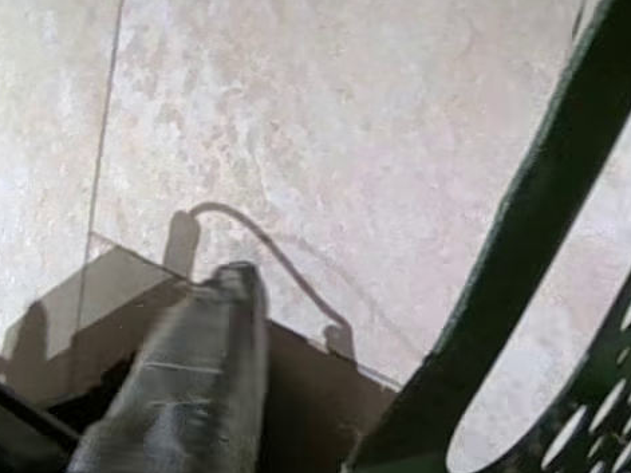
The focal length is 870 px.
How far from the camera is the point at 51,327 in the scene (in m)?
0.717

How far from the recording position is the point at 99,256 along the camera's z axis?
677 mm

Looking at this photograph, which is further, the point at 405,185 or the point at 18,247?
the point at 18,247

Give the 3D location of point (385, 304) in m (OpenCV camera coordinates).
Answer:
(0.043, 0.043, 0.542)

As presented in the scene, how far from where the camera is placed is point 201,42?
598 millimetres

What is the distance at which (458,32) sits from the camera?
49.2cm

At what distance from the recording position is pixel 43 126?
0.694 metres

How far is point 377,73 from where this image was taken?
524 millimetres

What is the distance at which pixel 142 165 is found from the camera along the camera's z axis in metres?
0.641

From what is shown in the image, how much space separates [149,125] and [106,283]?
127 mm

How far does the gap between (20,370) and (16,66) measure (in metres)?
0.241

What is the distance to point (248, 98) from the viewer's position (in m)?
0.582

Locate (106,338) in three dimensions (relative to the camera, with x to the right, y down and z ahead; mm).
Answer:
(-157, 78, 680)

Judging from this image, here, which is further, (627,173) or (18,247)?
(18,247)

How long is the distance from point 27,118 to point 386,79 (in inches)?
12.43

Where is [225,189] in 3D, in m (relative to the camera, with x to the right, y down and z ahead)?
(-0.059, -0.030, 0.602)

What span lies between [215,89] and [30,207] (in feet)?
0.685

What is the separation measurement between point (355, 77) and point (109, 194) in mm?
226

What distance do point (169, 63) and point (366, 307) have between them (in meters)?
0.216

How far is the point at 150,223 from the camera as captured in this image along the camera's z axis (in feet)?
2.114
